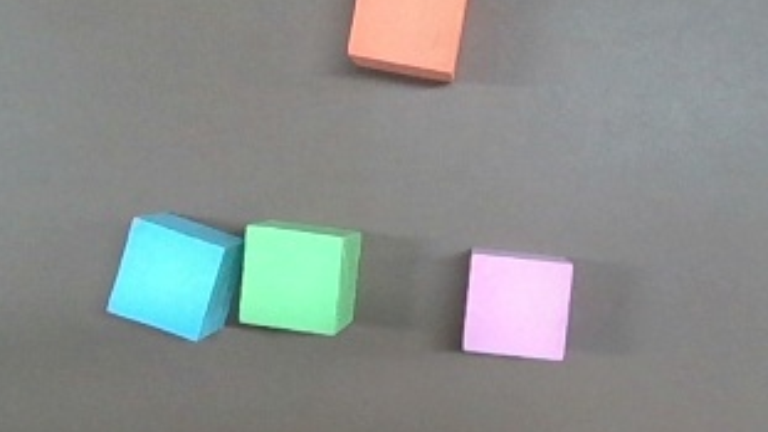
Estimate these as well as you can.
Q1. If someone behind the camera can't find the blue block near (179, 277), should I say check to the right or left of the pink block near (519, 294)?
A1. left

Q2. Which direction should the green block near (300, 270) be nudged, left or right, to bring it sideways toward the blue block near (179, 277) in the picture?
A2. left

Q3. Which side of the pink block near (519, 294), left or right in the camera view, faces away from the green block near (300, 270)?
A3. right

